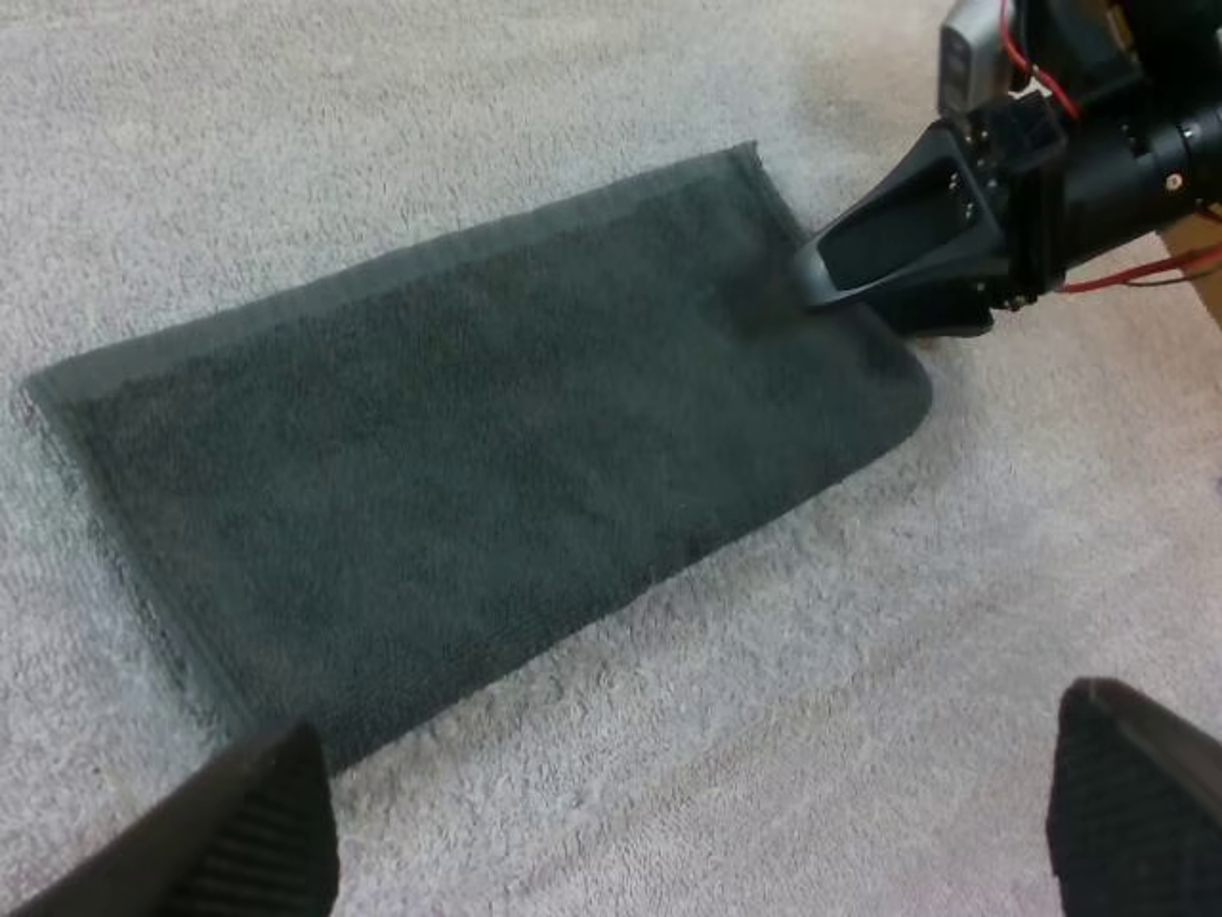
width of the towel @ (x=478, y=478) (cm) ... 14.3
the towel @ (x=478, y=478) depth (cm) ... 38.0
